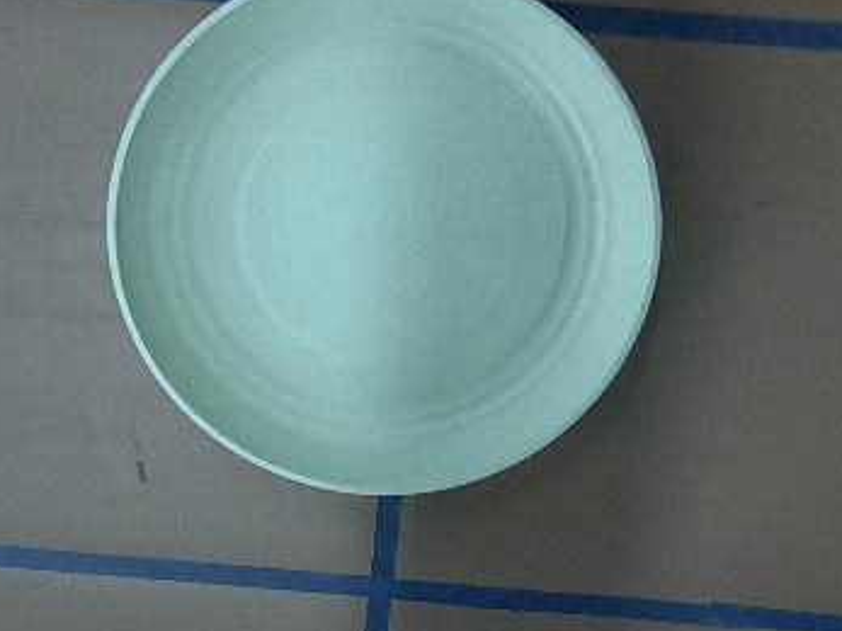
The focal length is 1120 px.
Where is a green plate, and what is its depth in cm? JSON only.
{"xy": [384, 222], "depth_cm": 42.7}
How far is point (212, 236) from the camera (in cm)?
43.0
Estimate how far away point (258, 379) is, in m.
0.445
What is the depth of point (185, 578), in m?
0.478
